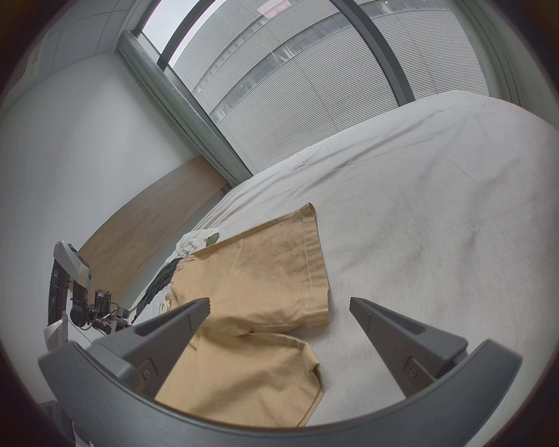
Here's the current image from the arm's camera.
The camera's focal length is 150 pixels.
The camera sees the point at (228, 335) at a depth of 16.0 cm.
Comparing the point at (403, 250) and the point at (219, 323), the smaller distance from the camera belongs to the point at (403, 250).
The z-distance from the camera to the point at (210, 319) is 16.5 cm.
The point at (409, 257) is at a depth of 12.1 cm.
